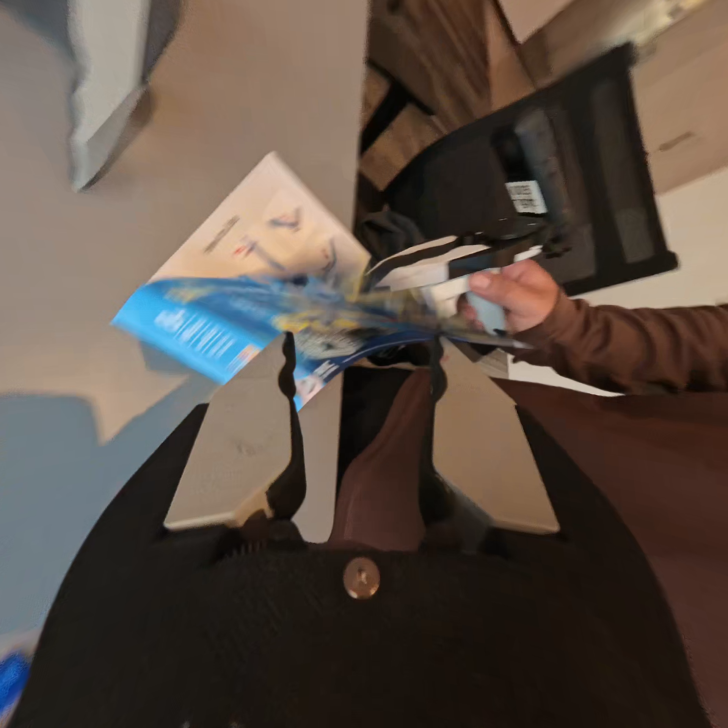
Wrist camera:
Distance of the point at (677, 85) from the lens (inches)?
162.3 inches
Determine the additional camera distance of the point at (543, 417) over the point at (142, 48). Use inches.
4.5 inches
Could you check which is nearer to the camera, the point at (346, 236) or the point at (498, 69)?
The point at (346, 236)
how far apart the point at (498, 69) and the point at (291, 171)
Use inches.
187.1 inches
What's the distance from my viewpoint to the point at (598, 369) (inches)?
12.6 inches
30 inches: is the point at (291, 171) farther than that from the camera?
Nope
